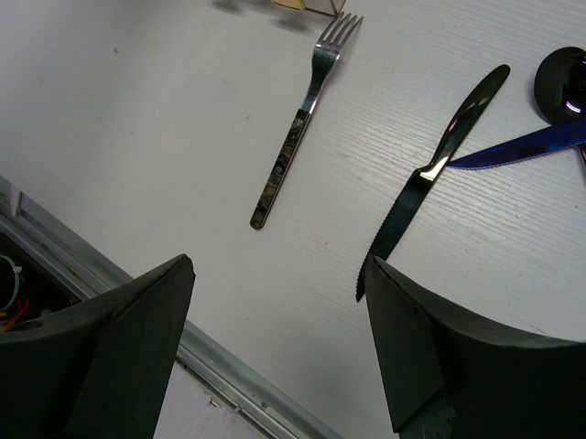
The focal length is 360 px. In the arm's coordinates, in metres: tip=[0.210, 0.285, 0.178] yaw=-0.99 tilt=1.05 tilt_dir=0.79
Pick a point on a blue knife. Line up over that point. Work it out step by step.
Blue knife: pixel (562, 136)
Spot straight below the gripper: (351, 268)
Offset right in the picture: about 0.156 m
Offset up in the picture: about 0.096 m
Picture right, in the arm's axes = (cos(yaw), sin(yaw)) = (cos(-0.99), sin(-0.99)) = (0.549, -0.836)
Picture up, in the arm's axes = (-sin(yaw), cos(yaw)) = (0.836, 0.549)
Move = offset right * picture right + offset up * picture up = 0.156 * (0.549, -0.836) + 0.096 * (0.836, 0.549) = (0.166, -0.078) m
Target = tip + move = (0.210, 0.285) + (0.166, -0.078) = (0.376, 0.207) m
Distance to move = sqrt(0.166^2 + (-0.078)^2) = 0.183 m
Lined up to begin with (within 0.02 m)? 0.183 >= 0.02, so no
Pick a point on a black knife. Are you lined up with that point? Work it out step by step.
Black knife: pixel (419, 183)
Spot straight below the gripper: (351, 268)
Offset right in the picture: about 0.057 m
Offset up in the picture: about 0.069 m
Picture right, in the arm's axes = (cos(yaw), sin(yaw)) = (cos(-0.99), sin(-0.99)) = (0.549, -0.836)
Picture up, in the arm's axes = (-sin(yaw), cos(yaw)) = (0.836, 0.549)
Move = offset right * picture right + offset up * picture up = 0.057 * (0.549, -0.836) + 0.069 * (0.836, 0.549) = (0.089, -0.010) m
Target = tip + move = (0.210, 0.285) + (0.089, -0.010) = (0.299, 0.275) m
Distance to move = sqrt(0.089^2 + (-0.010)^2) = 0.090 m
Lined up (within 0.02 m)? 0.090 >= 0.02, so no
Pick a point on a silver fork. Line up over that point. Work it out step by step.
Silver fork: pixel (330, 43)
Spot straight below the gripper: (351, 268)
Offset right in the picture: about -0.011 m
Offset up in the picture: about 0.193 m
Picture right, in the arm's axes = (cos(yaw), sin(yaw)) = (cos(-0.99), sin(-0.99)) = (0.549, -0.836)
Picture up, in the arm's axes = (-sin(yaw), cos(yaw)) = (0.836, 0.549)
Move = offset right * picture right + offset up * picture up = -0.011 * (0.549, -0.836) + 0.193 * (0.836, 0.549) = (0.155, 0.115) m
Target = tip + move = (0.210, 0.285) + (0.155, 0.115) = (0.365, 0.400) m
Distance to move = sqrt(0.155^2 + 0.115^2) = 0.193 m
Lined up to begin with (within 0.02 m)? 0.193 >= 0.02, so no
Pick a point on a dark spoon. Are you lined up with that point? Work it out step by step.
Dark spoon: pixel (560, 77)
Spot straight below the gripper: (351, 268)
Offset right in the picture: about 0.152 m
Offset up in the picture: about 0.133 m
Picture right, in the arm's axes = (cos(yaw), sin(yaw)) = (cos(-0.99), sin(-0.99)) = (0.549, -0.836)
Picture up, in the arm's axes = (-sin(yaw), cos(yaw)) = (0.836, 0.549)
Move = offset right * picture right + offset up * picture up = 0.152 * (0.549, -0.836) + 0.133 * (0.836, 0.549) = (0.195, -0.054) m
Target = tip + move = (0.210, 0.285) + (0.195, -0.054) = (0.405, 0.231) m
Distance to move = sqrt(0.195^2 + (-0.054)^2) = 0.202 m
Lined up (within 0.02 m)? 0.202 >= 0.02, so no
